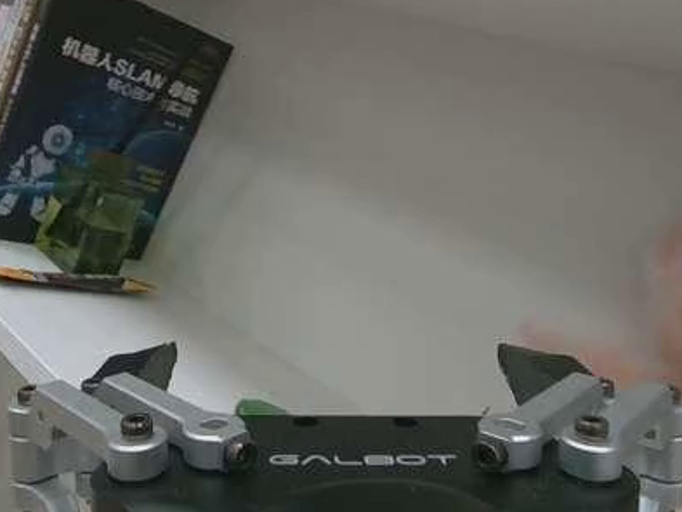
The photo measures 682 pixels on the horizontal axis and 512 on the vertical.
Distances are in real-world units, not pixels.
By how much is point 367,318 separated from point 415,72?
0.21 m

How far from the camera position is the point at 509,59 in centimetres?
51.4

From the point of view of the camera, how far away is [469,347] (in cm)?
51.5

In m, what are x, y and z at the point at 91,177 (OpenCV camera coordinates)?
(-0.228, -0.071, 0.606)

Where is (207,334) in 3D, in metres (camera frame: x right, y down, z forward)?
(-0.118, 0.068, 0.602)

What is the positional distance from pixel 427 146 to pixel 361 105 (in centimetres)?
7.9

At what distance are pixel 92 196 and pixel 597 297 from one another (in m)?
0.42

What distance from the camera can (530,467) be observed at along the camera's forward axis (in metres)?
0.13

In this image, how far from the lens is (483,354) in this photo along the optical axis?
0.51 meters

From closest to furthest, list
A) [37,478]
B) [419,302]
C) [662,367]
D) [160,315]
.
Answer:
1. [37,478]
2. [662,367]
3. [419,302]
4. [160,315]

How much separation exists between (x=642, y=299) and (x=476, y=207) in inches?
5.24

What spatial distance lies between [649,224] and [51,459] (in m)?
0.40

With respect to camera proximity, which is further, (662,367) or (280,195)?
(280,195)

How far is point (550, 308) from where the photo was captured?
0.48 metres

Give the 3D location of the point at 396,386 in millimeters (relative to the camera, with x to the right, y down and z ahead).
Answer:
(43, 102, 547)

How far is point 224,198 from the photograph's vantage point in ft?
2.22

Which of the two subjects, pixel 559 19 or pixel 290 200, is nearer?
pixel 559 19

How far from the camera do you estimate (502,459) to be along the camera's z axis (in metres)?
0.13

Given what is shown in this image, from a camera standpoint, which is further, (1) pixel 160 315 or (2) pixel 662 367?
(1) pixel 160 315

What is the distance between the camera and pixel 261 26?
67.1cm

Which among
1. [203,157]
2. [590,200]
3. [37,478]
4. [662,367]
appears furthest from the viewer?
[203,157]

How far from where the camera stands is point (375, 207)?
573mm

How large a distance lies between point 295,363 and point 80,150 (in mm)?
290
